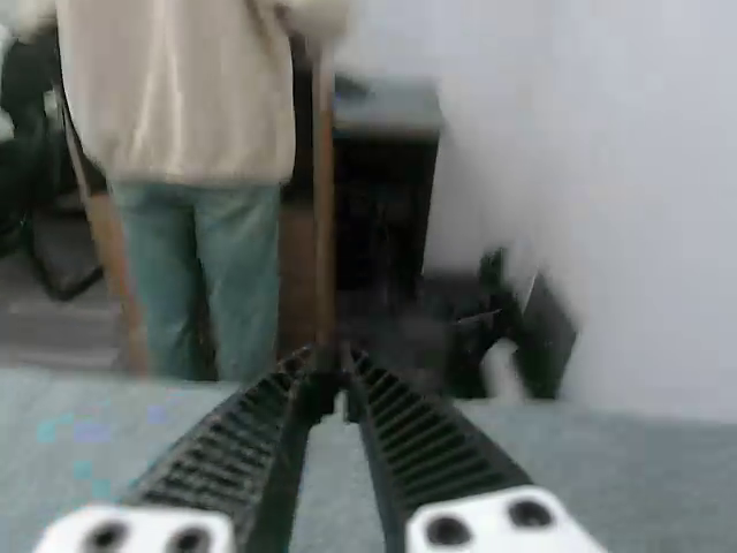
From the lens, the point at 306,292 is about 1257 millimeters away.
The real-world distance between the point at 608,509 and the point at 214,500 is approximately 454 millimeters.
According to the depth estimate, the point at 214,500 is 81 millimeters from the camera.
